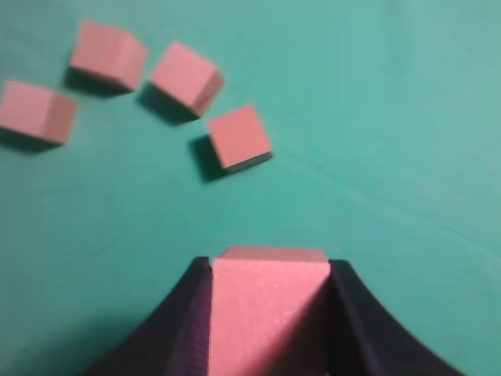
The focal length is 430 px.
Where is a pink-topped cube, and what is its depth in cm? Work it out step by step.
Location: (109, 54)
Edges: (101, 79), (118, 28)
Span in the image = √((118 - 101)² + (79 - 28)²) = 54 px
True span ≈ 3.2 cm
Distance = focal length × true span / span in the image = 430 × 3.2 / 54 = 25.5 cm
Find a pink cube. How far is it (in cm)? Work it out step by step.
Location: (270, 291)
Edges: (211, 311), (326, 317)
Span in the image = √((326 - 211)² + (317 - 311)²) = 115 px
True span ≈ 2.9 cm
Distance = focal length × true span / span in the image = 430 × 2.9 / 115 = 10.8 cm
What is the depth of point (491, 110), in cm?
27.1
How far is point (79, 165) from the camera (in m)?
0.28
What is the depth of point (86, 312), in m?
0.27
